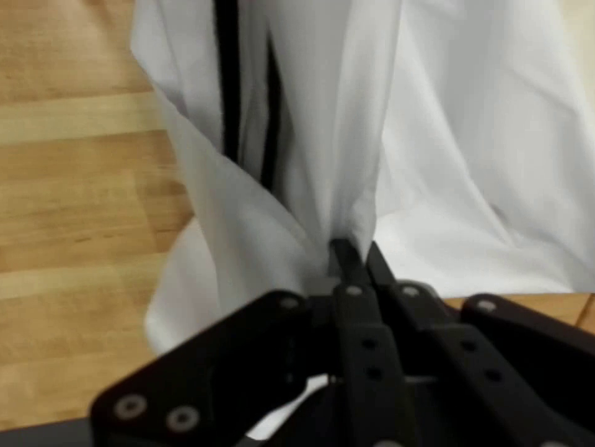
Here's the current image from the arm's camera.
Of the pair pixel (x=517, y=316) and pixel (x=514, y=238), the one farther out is pixel (x=514, y=238).
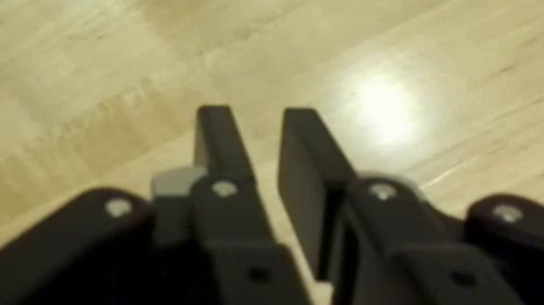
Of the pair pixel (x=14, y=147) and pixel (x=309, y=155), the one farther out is pixel (x=14, y=147).
